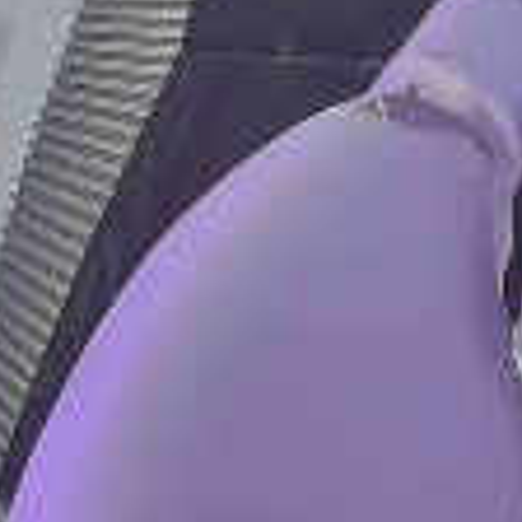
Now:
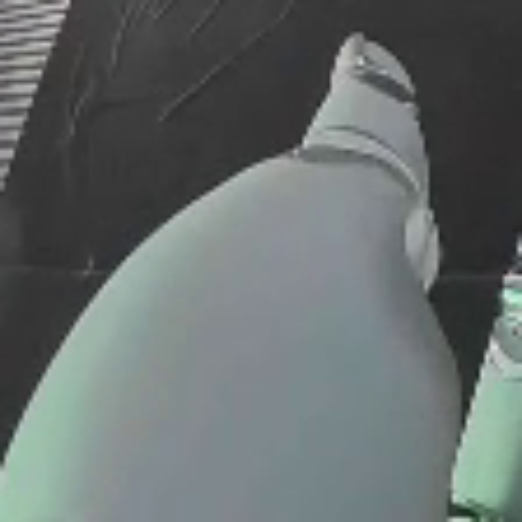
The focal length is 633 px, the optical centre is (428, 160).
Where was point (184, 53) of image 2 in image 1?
out of view
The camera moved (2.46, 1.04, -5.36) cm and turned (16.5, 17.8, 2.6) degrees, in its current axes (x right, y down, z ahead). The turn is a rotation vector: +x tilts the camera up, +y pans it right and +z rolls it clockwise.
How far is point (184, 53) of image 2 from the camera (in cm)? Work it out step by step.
Same point in image 1: out of view, so can't triangulate
Depth by eye ≈ 114.1 cm
